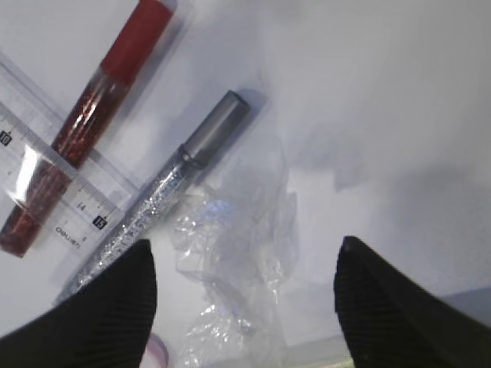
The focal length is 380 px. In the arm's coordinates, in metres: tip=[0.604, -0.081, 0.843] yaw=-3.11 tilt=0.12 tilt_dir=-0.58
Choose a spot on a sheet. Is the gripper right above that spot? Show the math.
Sheet: at (231, 231)
Going straight down, the gripper lands at: (252, 189)
Gap right in the picture ~ -0.009 m
Gap up in the picture ~ -0.021 m
Picture right, in the arm's axes = (cos(yaw), sin(yaw)) = (cos(-3.11), sin(-3.11)) = (-1.000, -0.032)
Picture up, in the arm's axes = (-sin(yaw), cos(yaw)) = (0.032, -1.000)
Move = gap right * picture right + gap up * picture up = -0.009 * (-1.000, -0.032) + (-0.021) * (0.032, -1.000) = (0.008, 0.021) m
New position = tip + move = (0.604, -0.081) + (0.008, 0.021) = (0.612, -0.060) m
Length of the move = sqrt(0.008**2 + 0.021**2) = 0.022 m
Lined up (within 0.02 m)? 0.022 >= 0.02, so no
